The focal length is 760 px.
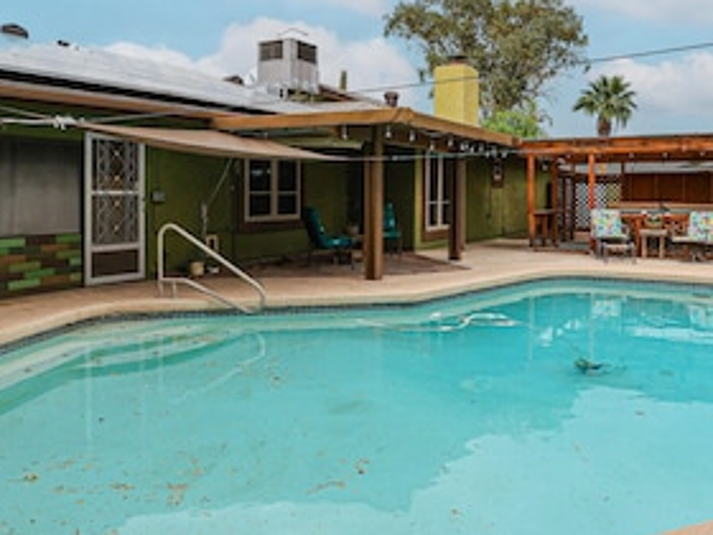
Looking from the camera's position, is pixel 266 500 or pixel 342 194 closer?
pixel 266 500

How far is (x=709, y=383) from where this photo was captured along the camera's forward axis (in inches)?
267

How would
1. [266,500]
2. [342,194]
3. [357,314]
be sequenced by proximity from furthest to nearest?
1. [342,194]
2. [357,314]
3. [266,500]

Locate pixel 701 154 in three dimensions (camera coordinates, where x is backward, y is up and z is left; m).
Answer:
(-14.98, 2.31, -6.91)

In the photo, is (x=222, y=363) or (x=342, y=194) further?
(x=342, y=194)

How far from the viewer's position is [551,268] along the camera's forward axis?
11891 millimetres

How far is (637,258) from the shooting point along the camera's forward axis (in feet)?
44.3

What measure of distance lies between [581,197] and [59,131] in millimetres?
16173

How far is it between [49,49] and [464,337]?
25.2 ft

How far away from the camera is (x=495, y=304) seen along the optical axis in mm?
10471

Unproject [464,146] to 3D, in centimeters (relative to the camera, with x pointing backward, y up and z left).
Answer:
(-1311, 215, -190)

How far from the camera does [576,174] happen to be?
18.3 m

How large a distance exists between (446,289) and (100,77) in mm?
5475

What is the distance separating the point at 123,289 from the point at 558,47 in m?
23.1

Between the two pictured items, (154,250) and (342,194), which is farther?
(342,194)

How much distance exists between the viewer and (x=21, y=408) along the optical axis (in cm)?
581

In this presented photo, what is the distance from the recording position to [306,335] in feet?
27.5

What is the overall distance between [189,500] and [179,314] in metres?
4.68

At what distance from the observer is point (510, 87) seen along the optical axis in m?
28.6

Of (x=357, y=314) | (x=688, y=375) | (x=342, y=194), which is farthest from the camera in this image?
(x=342, y=194)

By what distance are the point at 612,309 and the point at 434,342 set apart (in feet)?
10.4

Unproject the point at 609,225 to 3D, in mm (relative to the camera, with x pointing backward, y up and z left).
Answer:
(-13471, 798, -4514)

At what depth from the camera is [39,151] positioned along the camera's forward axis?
9177 mm
